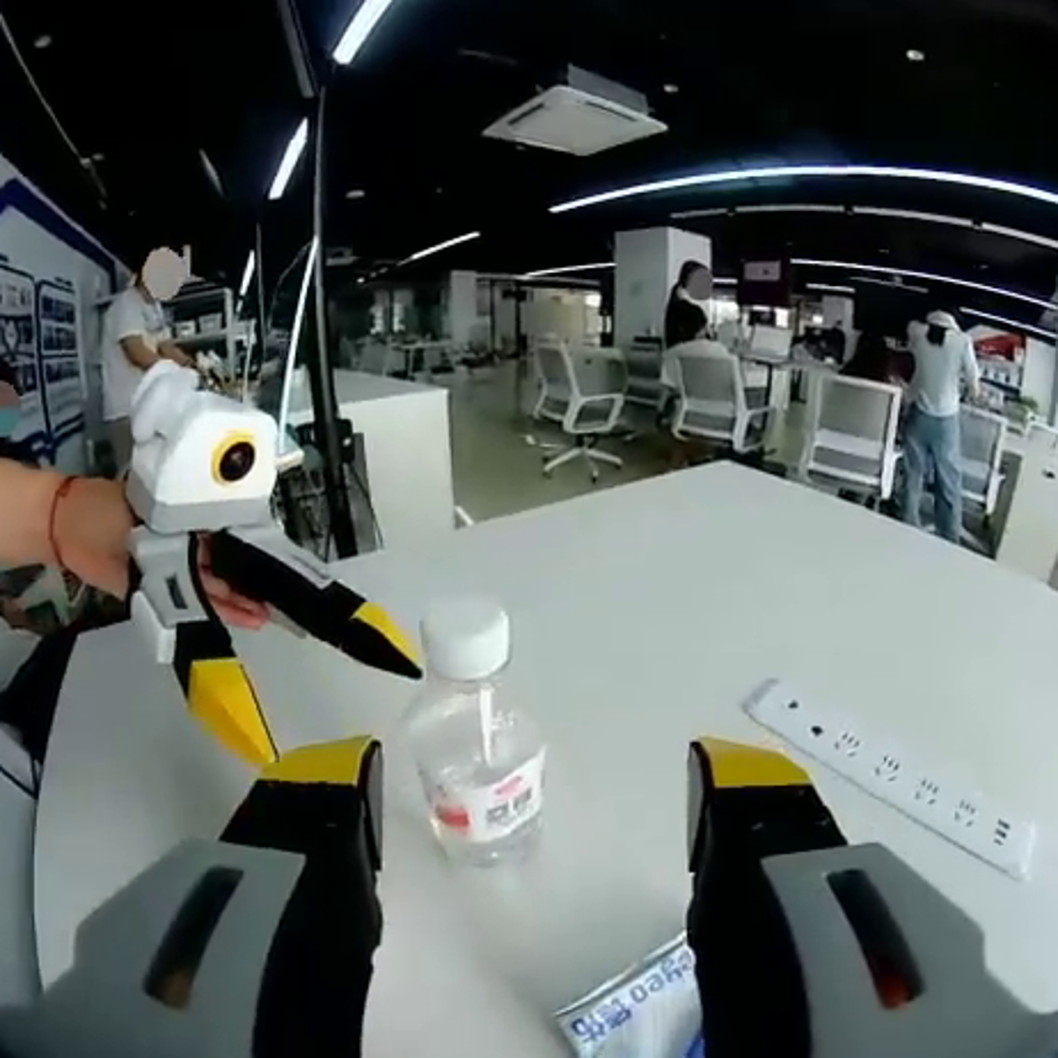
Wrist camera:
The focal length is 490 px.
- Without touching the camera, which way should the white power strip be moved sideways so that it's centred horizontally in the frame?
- left
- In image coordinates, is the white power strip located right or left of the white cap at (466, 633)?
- right
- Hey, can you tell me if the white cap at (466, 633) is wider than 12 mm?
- yes
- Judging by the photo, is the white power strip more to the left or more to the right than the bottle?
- right
